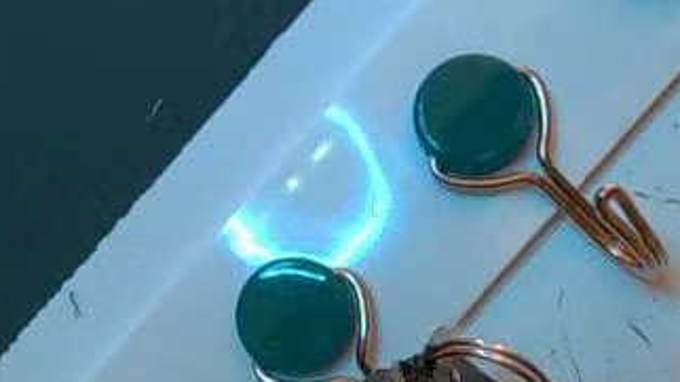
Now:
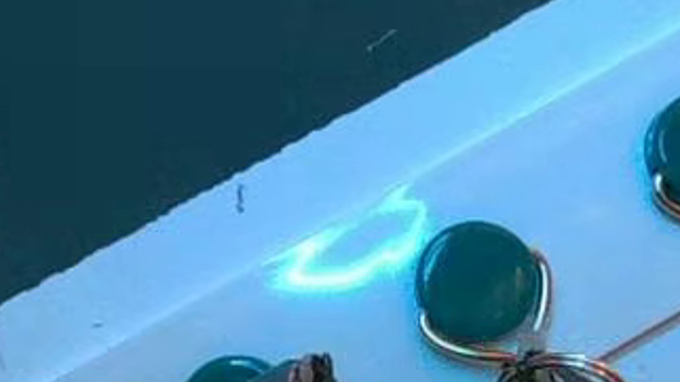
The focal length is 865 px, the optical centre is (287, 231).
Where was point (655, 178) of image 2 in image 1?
[431, 162]
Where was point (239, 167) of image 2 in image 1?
[65, 277]
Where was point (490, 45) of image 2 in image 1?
[253, 81]
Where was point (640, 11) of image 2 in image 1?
[379, 0]
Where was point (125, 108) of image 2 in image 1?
out of view
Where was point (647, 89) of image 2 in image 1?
[405, 73]
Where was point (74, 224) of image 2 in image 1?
out of view
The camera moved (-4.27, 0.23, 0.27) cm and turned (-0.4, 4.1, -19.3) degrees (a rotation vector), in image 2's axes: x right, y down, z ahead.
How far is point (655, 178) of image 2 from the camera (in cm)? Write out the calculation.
Same point in image 1: (431, 162)
Lens distortion: small
Corrected for the turn = (431, 162) rotated by (0.4, -4.1, 19.3) degrees = (385, 197)
Shift in x = 385 - 655 = -270 px
Pixels from centre = 385 - 287 = 98 px
Depth = (focal length * move right - pixels from centre * move ahead) / shift = (865 * (-4.27) - 98 * 0.27) / (-270) = (-3693.55 - 26.46) / (-270) = -3720.01 / (-270) = 13.8 cm
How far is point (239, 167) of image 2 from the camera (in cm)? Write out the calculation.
Same point in image 1: (65, 277)
Lens distortion: small
Corrected for the turn = (65, 277) rotated by (0.4, -4.1, 19.3) degrees = (-3, 184)
Shift in x = -3 - 239 = -242 px
Pixels from centre = -3 - 287 = -290 px
Depth = (focal length * move right - pixels from centre * move ahead) / shift = (865 * (-4.27) - (-290) * 0.27) / (-242) = (-3693.55 - (-78.3)) / (-242) = -3615.25 / (-242) = 14.9 cm
